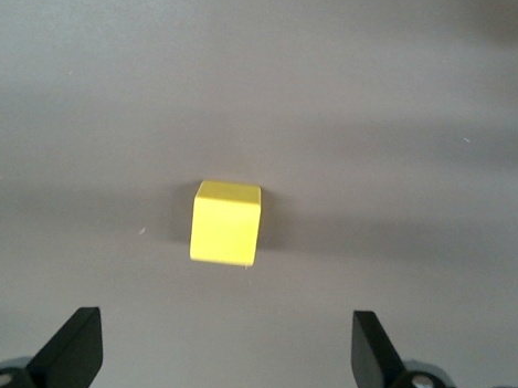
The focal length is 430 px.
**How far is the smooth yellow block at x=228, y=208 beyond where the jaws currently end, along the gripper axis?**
15.7 centimeters

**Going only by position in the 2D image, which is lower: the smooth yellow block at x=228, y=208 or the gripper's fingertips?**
The gripper's fingertips

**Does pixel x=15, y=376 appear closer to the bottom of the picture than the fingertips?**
Yes

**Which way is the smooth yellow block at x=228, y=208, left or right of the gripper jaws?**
Left

